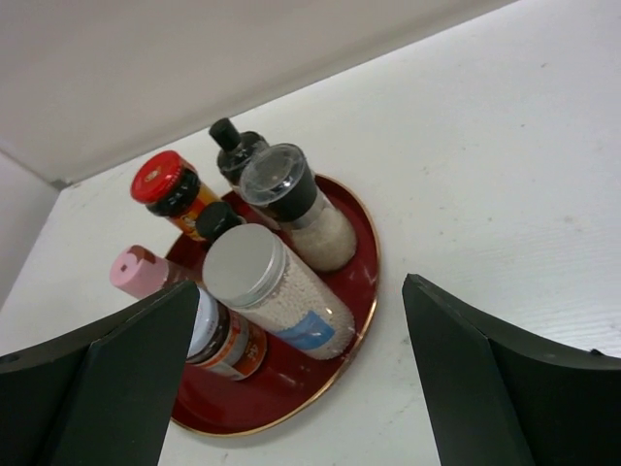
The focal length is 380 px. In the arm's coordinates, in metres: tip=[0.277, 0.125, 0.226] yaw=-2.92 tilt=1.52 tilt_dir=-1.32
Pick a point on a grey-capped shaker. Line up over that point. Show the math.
Grey-capped shaker: at (281, 179)
Going straight down, the gripper lands at: (426, 402)
Error right in the picture ≈ -0.056 m
Error up in the picture ≈ 0.145 m
Picture right, in the arm's axes = (cos(yaw), sin(yaw)) = (cos(-2.92), sin(-2.92)) = (-0.976, -0.220)
Picture up, in the arm's axes = (-sin(yaw), cos(yaw)) = (0.220, -0.976)
Move = error right · picture right + error up · picture up = -0.056 · (-0.976, -0.220) + 0.145 · (0.220, -0.976) = (0.087, -0.129) m
New position = tip + move = (0.277, 0.125) + (0.087, -0.129) = (0.364, -0.004) m
Length of the move = √(0.087² + (-0.129)²) = 0.156 m
Lined up before moving (within 0.02 m)? 0.156 ≥ 0.02, so no
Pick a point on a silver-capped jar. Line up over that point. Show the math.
Silver-capped jar: at (243, 264)
Going straight down, the gripper lands at: (426, 402)
Error right in the picture ≈ -0.072 m
Error up in the picture ≈ 0.061 m
Picture right, in the arm's axes = (cos(yaw), sin(yaw)) = (cos(-2.92), sin(-2.92)) = (-0.976, -0.220)
Picture up, in the arm's axes = (-sin(yaw), cos(yaw)) = (0.220, -0.976)
Move = error right · picture right + error up · picture up = -0.072 · (-0.976, -0.220) + 0.061 · (0.220, -0.976) = (0.084, -0.044) m
New position = tip + move = (0.277, 0.125) + (0.084, -0.044) = (0.361, 0.081) m
Length of the move = √(0.084² + (-0.044)²) = 0.095 m
Lined up before moving (within 0.02 m)? 0.095 ≥ 0.02, so no
